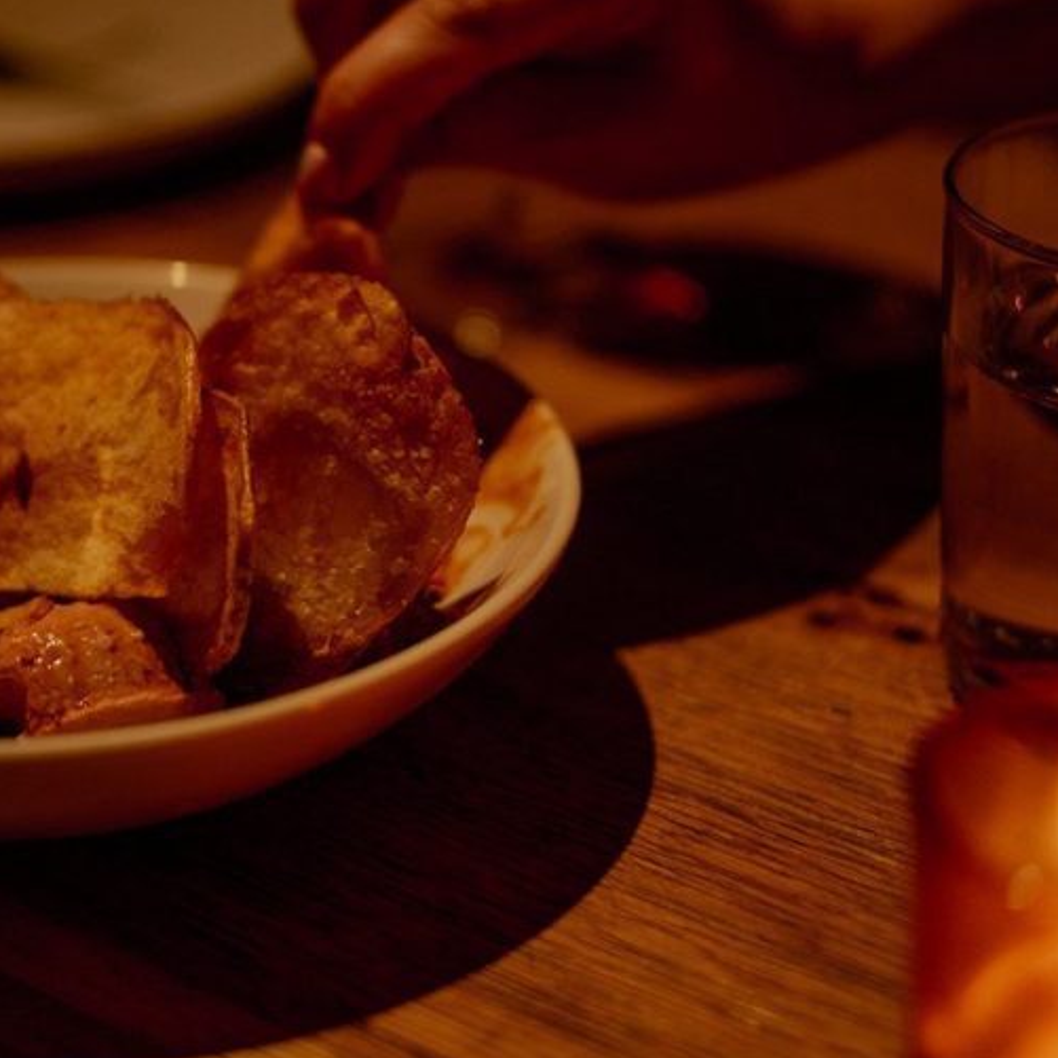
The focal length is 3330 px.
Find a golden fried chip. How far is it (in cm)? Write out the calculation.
Pixel: (341, 463)
Edges: (328, 273), (345, 666)
Size in pixels = √((345 - 328)² + (666 - 273)²) = 393 px
Physical size ≈ 6.3 cm
Distance = focal length · physical size / size in pixels = 3330 · 6.3 / 393 = 53.4 cm
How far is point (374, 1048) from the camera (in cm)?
49.8
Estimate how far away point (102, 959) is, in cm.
51.3
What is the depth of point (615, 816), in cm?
54.8
